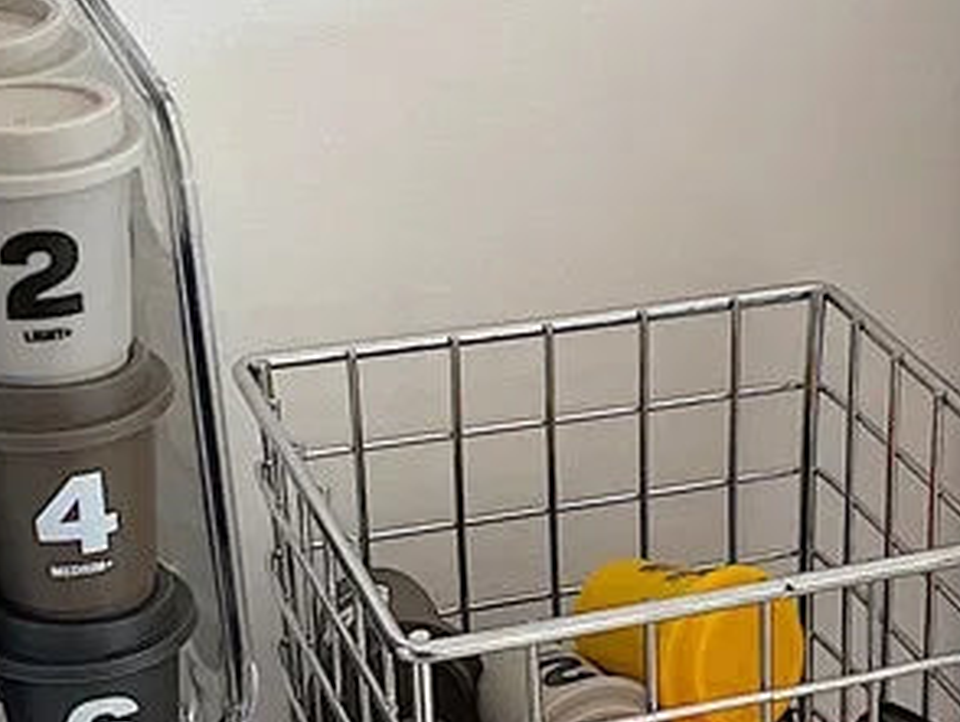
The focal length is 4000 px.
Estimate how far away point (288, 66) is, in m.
0.82
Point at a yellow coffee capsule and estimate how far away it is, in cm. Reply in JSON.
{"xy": [700, 645], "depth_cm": 77.4}
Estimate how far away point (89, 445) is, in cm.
69.1
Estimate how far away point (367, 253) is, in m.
0.85
